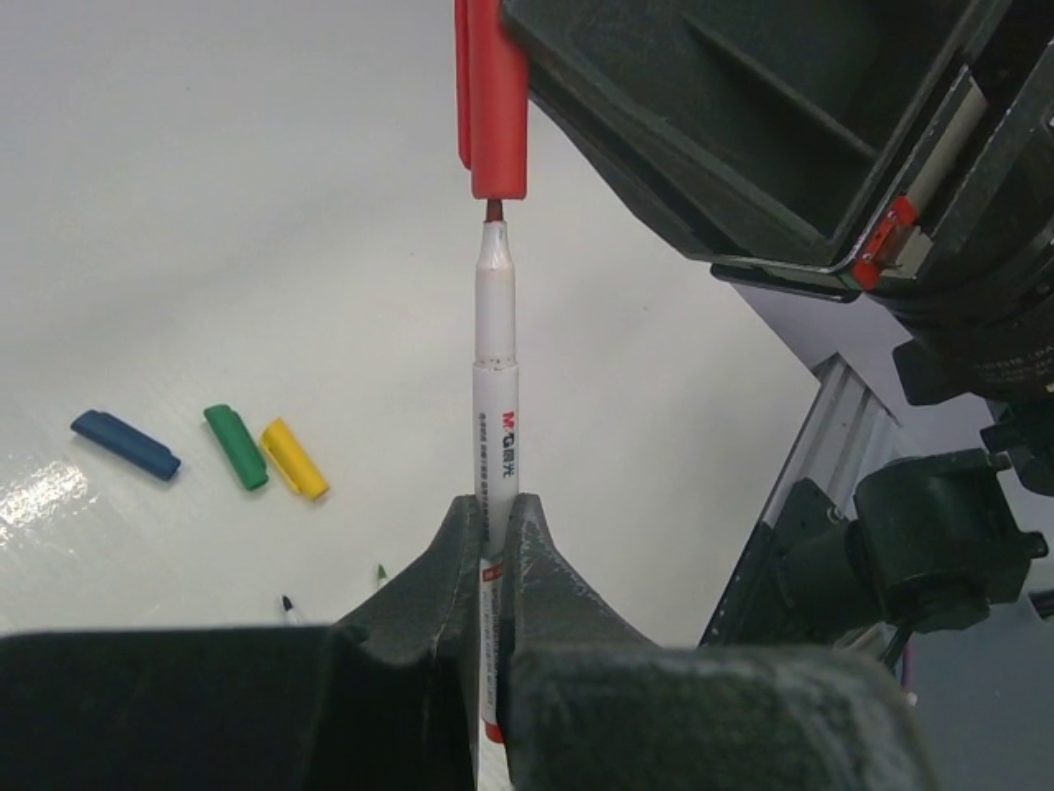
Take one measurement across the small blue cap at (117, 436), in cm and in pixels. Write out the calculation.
Physical size ≈ 4.3 cm
Opposite edges: (81, 416), (177, 470)
Apparent size = √((177 − 81)² + (470 − 416)²) = 110 px
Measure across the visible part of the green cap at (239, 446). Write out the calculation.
Physical size ≈ 4.2 cm
Opposite edges: (216, 406), (261, 485)
Apparent size = √((261 − 216)² + (485 − 406)²) = 91 px
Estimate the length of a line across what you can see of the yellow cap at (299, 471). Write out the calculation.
Physical size ≈ 4.0 cm
Opposite edges: (267, 427), (317, 497)
Apparent size = √((317 − 267)² + (497 − 427)²) = 86 px
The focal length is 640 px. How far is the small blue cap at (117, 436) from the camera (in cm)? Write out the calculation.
Depth = focal length × physical size ÷ apparent size = 640 × 4.3 ÷ 110 = 25.0 cm
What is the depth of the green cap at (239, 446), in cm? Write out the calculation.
Depth = focal length × physical size ÷ apparent size = 640 × 4.2 ÷ 91 = 29.5 cm
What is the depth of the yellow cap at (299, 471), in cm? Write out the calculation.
Depth = focal length × physical size ÷ apparent size = 640 × 4.0 ÷ 86 = 29.8 cm
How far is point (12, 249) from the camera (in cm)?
28.5
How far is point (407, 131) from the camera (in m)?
0.471
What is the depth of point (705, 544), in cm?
42.8
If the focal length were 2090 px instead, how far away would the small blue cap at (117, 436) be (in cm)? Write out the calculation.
Depth = focal length × physical size ÷ apparent size = 2090 × 4.3 ÷ 110 = 81.7 cm
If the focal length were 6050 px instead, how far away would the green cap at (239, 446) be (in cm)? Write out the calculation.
Depth = focal length × physical size ÷ apparent size = 6050 × 4.2 ÷ 91 = 279.2 cm
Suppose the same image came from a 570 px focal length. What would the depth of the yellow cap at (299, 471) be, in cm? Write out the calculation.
Depth = focal length × physical size ÷ apparent size = 570 × 4.0 ÷ 86 = 26.5 cm
